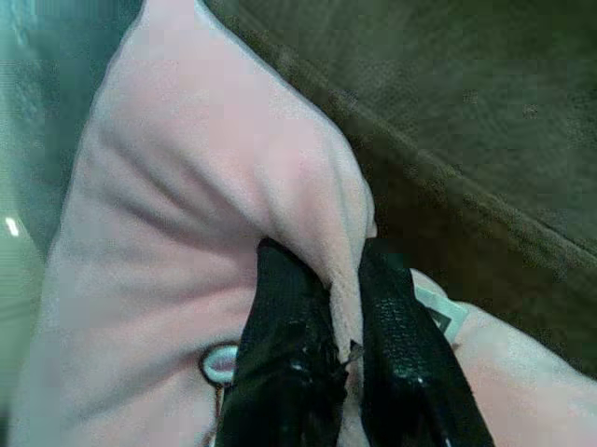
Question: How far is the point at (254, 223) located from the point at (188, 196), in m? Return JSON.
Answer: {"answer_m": 0.03}

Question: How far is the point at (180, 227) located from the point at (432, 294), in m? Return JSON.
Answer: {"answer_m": 0.08}

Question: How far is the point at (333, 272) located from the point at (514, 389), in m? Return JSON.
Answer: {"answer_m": 0.07}

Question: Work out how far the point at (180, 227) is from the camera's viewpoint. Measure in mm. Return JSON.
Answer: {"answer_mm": 111}

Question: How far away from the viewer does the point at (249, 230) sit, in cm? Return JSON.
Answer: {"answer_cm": 9}

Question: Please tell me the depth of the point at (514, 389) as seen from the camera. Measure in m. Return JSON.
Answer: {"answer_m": 0.10}

